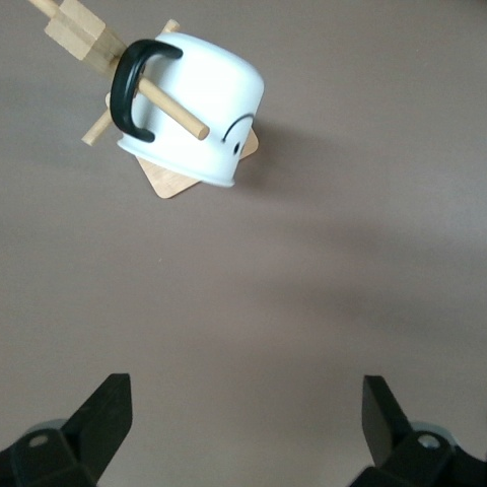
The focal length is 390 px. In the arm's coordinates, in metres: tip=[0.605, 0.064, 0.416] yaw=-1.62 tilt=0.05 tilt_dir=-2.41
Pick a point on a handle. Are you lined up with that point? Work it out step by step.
Handle: pixel (132, 61)
Going straight down, the gripper lands at: (256, 255)
Gap right in the picture ≈ -0.067 m
Gap up in the picture ≈ 0.165 m
Picture right, in the arm's axes = (cos(yaw), sin(yaw)) = (cos(-1.62), sin(-1.62)) = (-0.049, -0.999)
Picture up, in the arm's axes = (-sin(yaw), cos(yaw)) = (0.999, -0.049)
Move = gap right · picture right + gap up · picture up = -0.067 · (-0.049, -0.999) + 0.165 · (0.999, -0.049) = (0.168, 0.059) m
Goal = tip + move = (0.605, 0.064) + (0.168, 0.059) = (0.773, 0.123) m
Length of the move = √(0.168² + 0.059²) = 0.178 m
Lined up (within 0.02 m)? 0.178 ≥ 0.02, so no
